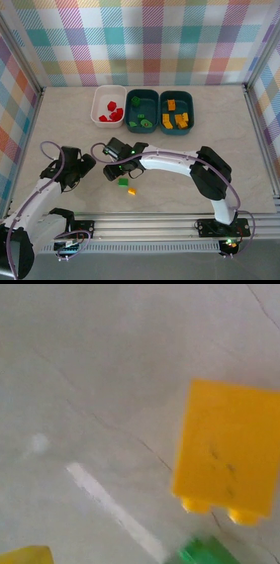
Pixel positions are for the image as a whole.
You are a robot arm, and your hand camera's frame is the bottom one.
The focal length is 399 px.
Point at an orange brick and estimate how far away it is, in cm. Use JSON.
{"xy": [231, 452], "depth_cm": 12.2}
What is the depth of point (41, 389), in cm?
17.1
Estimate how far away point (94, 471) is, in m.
0.166
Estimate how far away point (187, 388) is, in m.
0.157
